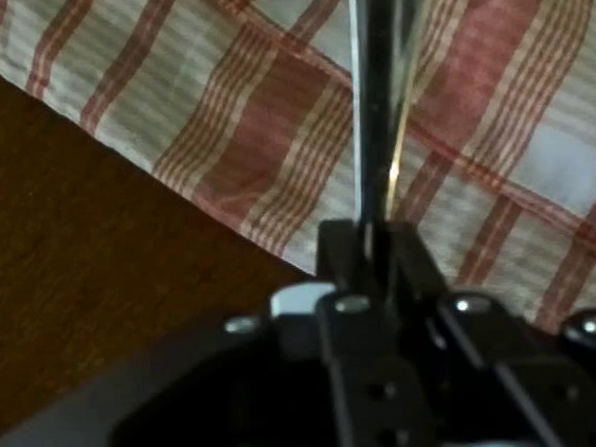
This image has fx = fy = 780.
Input: How far off is the point at column 174, row 81 from whoever took this picture in inches?
Output: 11.8 inches.
Input: Can you tell how far the point at column 332, row 165 is from the camera in inches?
Output: 11.3 inches.
Input: How far away does the point at column 28, row 361 sit from the point where this was shot in inches?
Output: 11.4 inches.
